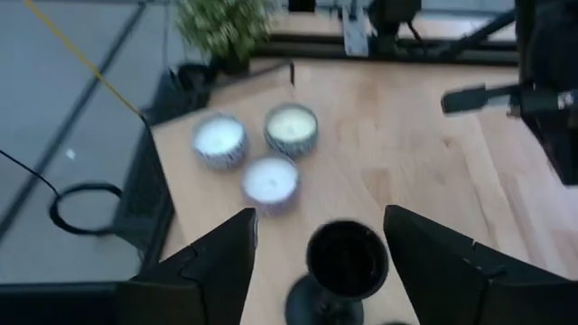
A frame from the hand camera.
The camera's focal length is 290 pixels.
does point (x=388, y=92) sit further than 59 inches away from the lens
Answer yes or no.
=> No.
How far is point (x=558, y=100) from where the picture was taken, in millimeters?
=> 233 millimeters.
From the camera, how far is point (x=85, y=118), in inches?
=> 68.5 inches.
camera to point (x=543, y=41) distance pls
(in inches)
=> 8.7 inches.
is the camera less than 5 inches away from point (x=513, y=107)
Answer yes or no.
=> No.
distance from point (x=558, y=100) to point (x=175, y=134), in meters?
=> 0.383 meters.
